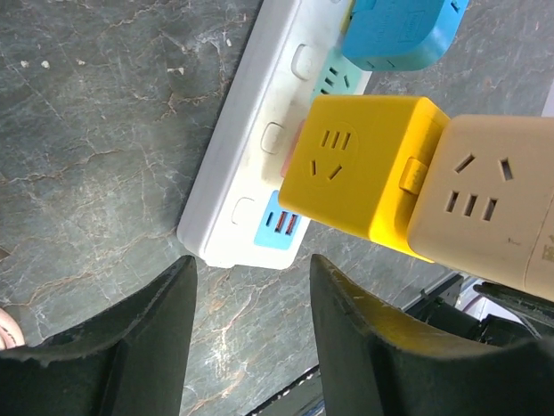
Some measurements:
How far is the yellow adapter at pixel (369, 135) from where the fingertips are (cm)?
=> 7.0 centimetres.
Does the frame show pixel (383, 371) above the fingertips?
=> No.
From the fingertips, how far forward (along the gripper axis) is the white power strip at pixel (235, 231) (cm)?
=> 4.5 centimetres.
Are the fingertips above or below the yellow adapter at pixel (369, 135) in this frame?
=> Below.
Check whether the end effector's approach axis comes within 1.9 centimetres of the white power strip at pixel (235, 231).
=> No.
